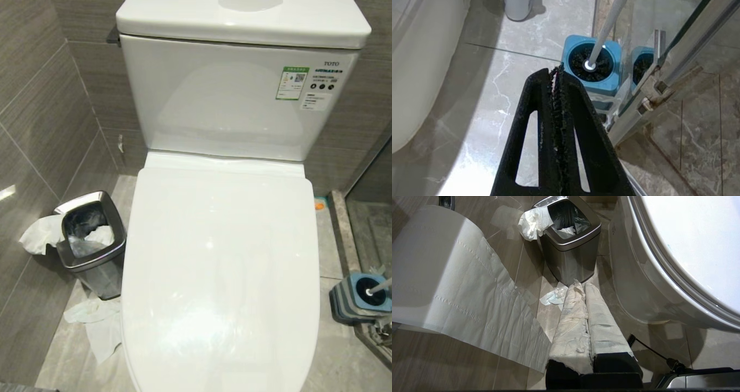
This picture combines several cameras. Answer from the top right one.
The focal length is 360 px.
Quick sanity check: the brush holder at 592,65 more than 340 mm out from the camera?
yes
The spot at 643,163 is how far from the camera? [mm]
It's 653 mm away.
How far off is the spot at 718,4 from whoever took this picture? [mm]
About 320 mm.
So how far away from us is the spot at 684,69 in this picture? [mm]
388 mm, roughly.
Is the spot at 472,13 farther from the camera than the spot at 659,86?
yes
Between the brush holder at 592,65 and the spot at 659,86, how far is it? [mm]
Straight line: 190 mm.
Which is farther out, the spot at 669,76 or the spot at 679,105?
Looks like the spot at 679,105.
